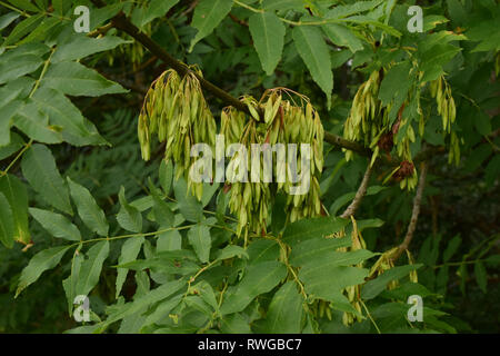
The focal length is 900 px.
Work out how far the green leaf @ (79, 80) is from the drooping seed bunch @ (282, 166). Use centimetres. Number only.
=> 22.4
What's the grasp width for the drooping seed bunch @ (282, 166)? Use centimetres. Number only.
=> 9.4
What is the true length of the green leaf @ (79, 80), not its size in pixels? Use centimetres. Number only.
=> 8.0
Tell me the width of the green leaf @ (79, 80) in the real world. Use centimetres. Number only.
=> 3.1
